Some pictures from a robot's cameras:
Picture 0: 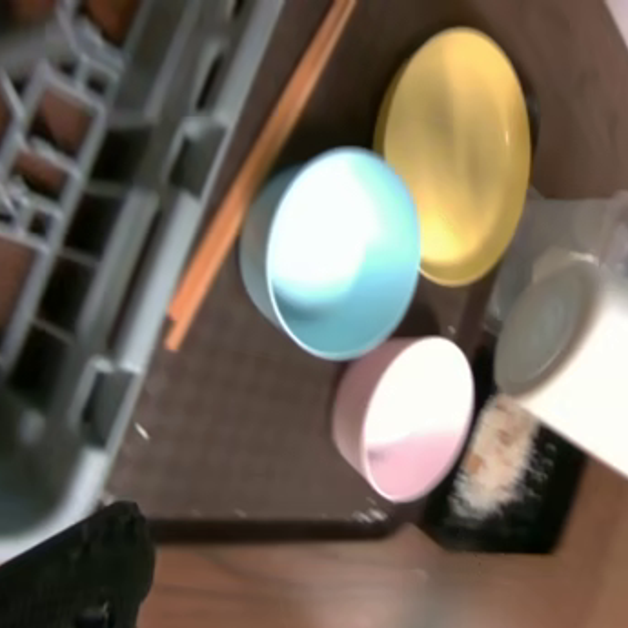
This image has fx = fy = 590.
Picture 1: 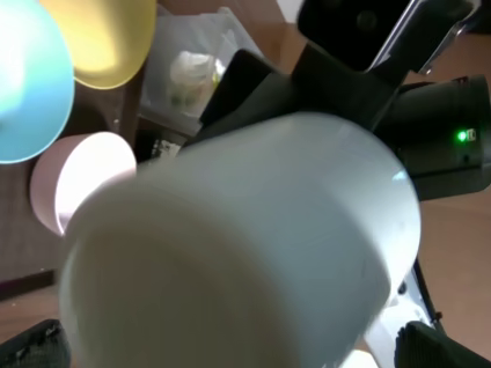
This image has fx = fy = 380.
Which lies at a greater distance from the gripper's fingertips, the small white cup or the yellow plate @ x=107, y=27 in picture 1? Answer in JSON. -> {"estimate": "yellow plate"}
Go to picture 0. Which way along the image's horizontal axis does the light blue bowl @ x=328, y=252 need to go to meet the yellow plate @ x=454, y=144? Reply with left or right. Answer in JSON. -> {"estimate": "right"}
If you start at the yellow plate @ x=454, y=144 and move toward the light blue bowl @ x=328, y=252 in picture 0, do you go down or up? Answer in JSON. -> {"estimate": "down"}
